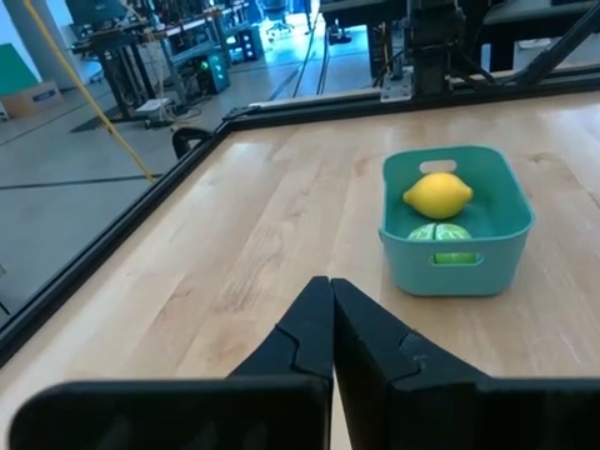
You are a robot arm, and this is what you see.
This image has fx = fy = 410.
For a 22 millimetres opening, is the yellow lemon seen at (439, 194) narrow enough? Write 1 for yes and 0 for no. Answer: 0
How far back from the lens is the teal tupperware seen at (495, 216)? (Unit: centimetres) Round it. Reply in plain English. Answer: In this image, the depth of the teal tupperware seen at (495, 216) is roughly 35 centimetres.
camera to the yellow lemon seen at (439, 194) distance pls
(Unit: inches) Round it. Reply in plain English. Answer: The yellow lemon seen at (439, 194) lies at roughly 14 inches from the camera.
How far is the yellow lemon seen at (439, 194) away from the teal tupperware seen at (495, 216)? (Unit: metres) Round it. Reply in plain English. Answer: Going straight from the yellow lemon seen at (439, 194) to the teal tupperware seen at (495, 216) covers 0.05 metres.
